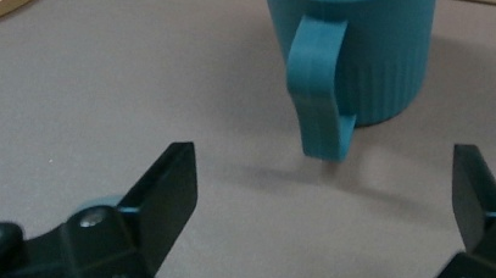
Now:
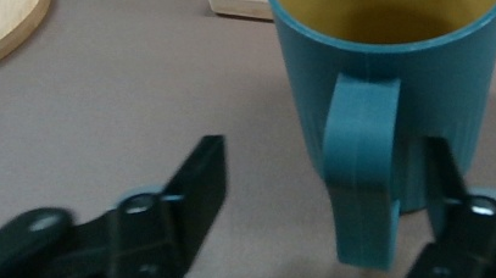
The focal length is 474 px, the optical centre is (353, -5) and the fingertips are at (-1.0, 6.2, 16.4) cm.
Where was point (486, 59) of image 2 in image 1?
[424, 8]
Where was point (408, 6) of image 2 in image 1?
out of view
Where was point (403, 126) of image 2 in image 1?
[352, 56]
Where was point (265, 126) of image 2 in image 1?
[256, 56]
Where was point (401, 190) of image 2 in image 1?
[356, 106]
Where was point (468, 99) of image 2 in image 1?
[407, 39]
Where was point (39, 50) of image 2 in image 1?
out of view
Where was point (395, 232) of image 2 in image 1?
[345, 134]
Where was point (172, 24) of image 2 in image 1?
out of view
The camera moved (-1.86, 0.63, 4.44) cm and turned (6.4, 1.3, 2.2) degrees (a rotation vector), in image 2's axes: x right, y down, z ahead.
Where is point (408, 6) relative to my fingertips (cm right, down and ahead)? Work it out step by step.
Same point in image 1: out of view, so can't triangulate
Estimated depth ≈ 21.0 cm
Right of the camera = (x - centre x) × depth / focal length = (408 - 353) × 21.0 / 474 = 2.4 cm
Down from the camera = (y - centre y) × depth / focal length = (6 - (-5)) × 21.0 / 474 = 0.5 cm
Offset = (right, down, depth) - fingertips = (2.4, 0.5, 21.0) - (-1.0, 6.2, 16.4) = (3.4, -5.7, 4.6) cm
Between the fingers? no
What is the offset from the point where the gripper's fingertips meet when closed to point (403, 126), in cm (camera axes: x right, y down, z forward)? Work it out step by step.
Same point in image 1: (352, 56)
Lens distortion: small
Corrected for the turn = (352, 56) rotated by (-6.4, -1.3, -2.2) degrees = (345, 111)
Parallax in x = 345 - 403 = -58 px
Pixels from centre = 345 - 353 = -8 px
Depth = (focal length × move right - pixels from centre × move ahead) / parallax = (474 × (-1.86) - (-8) × 4.44) / (-58) = (-881.64 - (-35.52)) / (-58) = -846.12 / (-58) = 14.6 cm
Right of the camera = (x - centre x) × depth / focal length = (403 - 353) × 14.6 / 474 = 1.5 cm
Down from the camera = (y - centre y) × depth / focal length = (126 - (-5)) × 14.6 / 474 = 4.0 cm
Offset = (right, down, depth) - fingertips = (1.5, 4.0, 14.6) - (-1.0, 6.2, 16.4) = (2.5, -2.2, -1.8) cm
Between the fingers? no
